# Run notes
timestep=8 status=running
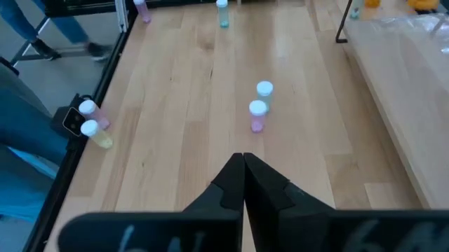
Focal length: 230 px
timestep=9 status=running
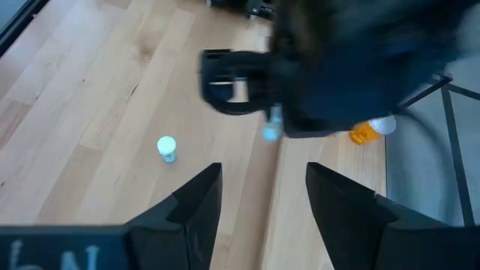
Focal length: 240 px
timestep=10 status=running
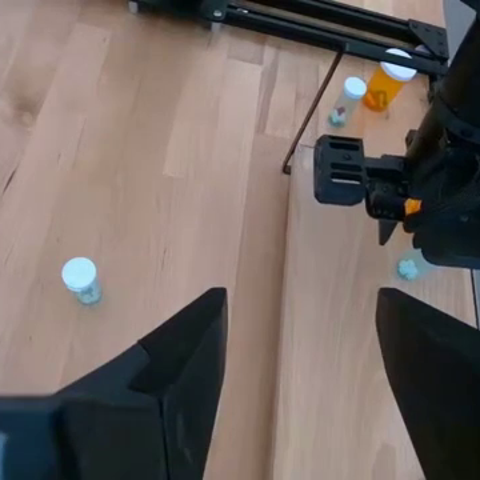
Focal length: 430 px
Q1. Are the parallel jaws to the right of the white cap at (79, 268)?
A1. yes

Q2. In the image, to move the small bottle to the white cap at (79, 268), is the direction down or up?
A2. down

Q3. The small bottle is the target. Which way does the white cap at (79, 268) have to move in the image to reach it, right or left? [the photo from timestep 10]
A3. right

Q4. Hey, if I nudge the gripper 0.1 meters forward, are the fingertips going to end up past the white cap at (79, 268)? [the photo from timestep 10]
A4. no

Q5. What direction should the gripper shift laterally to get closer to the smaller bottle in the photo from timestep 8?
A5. left

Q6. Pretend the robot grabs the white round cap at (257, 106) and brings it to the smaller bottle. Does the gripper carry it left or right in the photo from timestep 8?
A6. left

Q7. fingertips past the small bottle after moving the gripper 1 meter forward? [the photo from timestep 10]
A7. yes

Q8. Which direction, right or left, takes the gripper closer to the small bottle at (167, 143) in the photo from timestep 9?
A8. left

